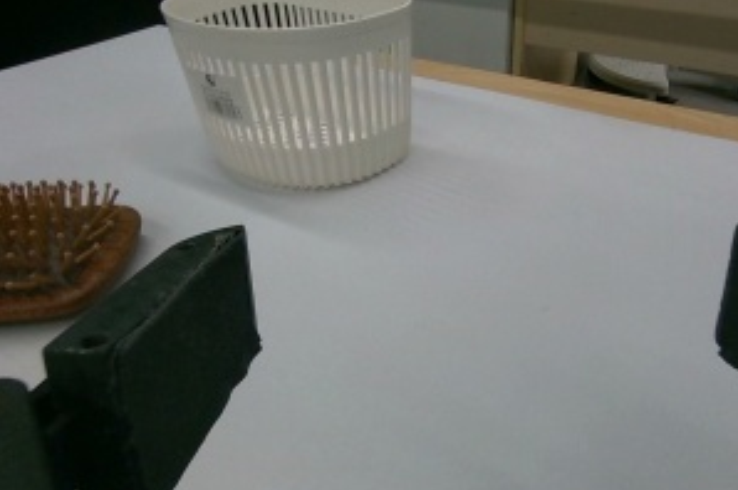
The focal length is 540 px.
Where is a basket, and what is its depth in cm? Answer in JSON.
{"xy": [293, 80], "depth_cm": 28.7}
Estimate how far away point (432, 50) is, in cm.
163.3
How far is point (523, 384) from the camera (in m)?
0.211
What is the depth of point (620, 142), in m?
0.381
